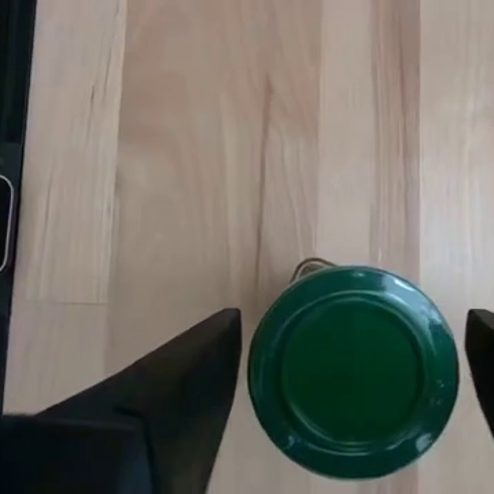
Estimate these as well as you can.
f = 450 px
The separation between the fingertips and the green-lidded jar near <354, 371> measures 18 mm.
